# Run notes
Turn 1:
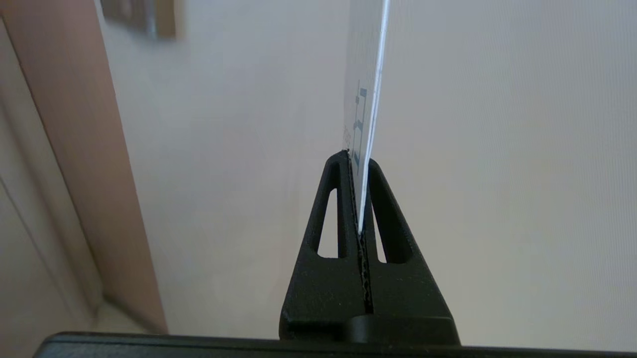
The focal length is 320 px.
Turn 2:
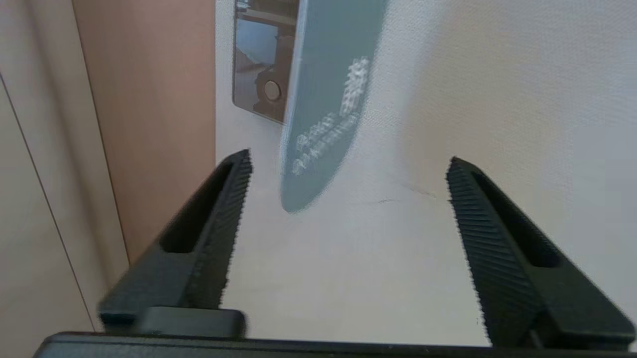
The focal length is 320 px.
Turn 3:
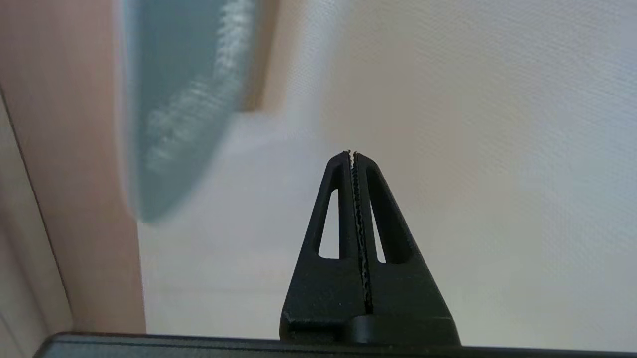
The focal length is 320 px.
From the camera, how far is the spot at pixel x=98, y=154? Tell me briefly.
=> Roughly 0.377m from the viewpoint.
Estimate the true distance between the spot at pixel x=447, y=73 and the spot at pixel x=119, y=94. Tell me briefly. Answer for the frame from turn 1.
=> I get 0.366m.
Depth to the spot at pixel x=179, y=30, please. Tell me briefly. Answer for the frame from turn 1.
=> Roughly 0.295m from the viewpoint.
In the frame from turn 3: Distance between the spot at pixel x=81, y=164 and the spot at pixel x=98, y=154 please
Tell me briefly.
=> Somewhere around 0.053m.
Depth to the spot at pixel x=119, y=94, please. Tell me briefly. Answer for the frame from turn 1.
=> Somewhere near 0.380m.
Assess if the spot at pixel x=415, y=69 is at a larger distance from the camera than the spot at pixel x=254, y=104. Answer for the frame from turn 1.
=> no
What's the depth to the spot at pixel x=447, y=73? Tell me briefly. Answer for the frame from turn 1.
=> Close to 0.218m.
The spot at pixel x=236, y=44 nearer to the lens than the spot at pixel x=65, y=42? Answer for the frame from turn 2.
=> yes
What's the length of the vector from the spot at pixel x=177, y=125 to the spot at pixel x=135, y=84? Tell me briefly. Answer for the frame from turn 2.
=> Close to 0.087m.
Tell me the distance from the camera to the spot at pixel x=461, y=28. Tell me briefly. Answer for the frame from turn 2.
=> 0.147m or so.
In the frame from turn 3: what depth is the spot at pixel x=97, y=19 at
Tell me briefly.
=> The depth is 0.279m.
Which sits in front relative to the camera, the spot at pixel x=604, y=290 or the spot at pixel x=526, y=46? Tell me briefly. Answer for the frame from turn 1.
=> The spot at pixel x=526, y=46 is closest.
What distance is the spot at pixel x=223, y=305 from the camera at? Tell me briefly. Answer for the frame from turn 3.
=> I'd estimate 0.275m.
